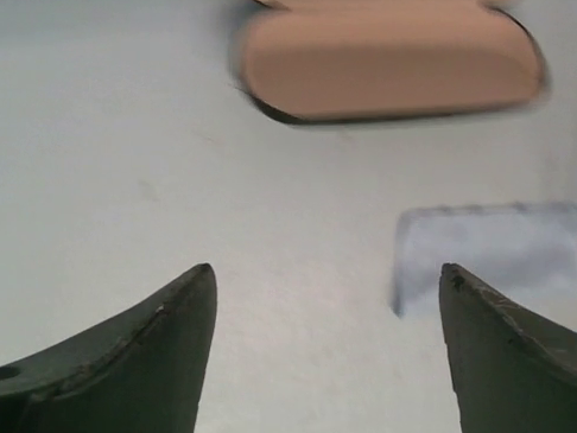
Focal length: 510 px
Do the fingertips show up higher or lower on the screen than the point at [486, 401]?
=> higher
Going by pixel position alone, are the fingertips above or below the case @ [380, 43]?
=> below
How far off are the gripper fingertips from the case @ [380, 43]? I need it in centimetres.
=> roughly 15.6cm
